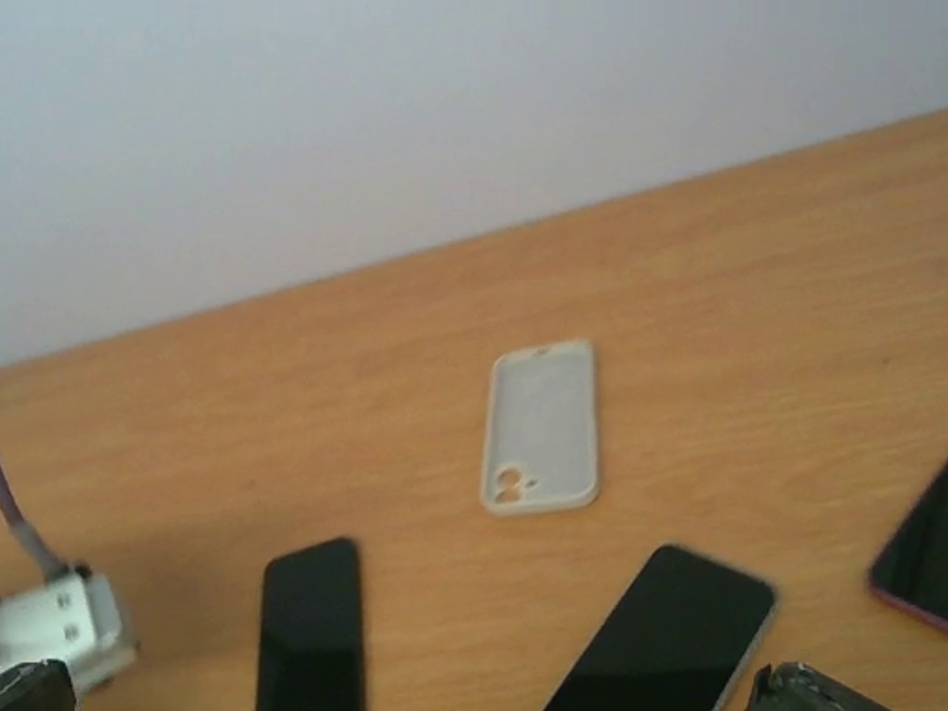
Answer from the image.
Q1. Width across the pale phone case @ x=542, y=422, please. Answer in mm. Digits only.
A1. 77

